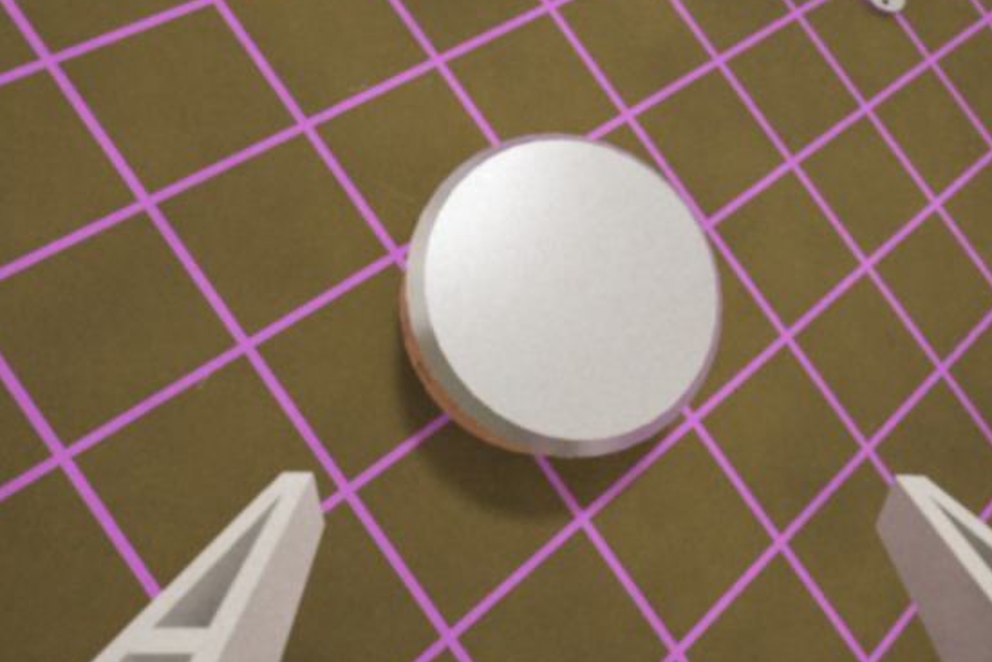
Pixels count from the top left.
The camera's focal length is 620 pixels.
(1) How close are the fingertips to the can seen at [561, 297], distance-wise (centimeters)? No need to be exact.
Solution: The fingertips are 7 centimeters from the can seen at [561, 297].
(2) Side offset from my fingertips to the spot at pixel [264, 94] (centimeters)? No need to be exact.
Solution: About 9 centimeters left.
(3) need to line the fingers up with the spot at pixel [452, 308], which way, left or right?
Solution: I'm going with left.
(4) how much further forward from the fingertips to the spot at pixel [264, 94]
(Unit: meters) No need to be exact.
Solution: Approximately 0.12 meters.
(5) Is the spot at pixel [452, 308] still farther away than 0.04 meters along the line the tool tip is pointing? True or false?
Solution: true
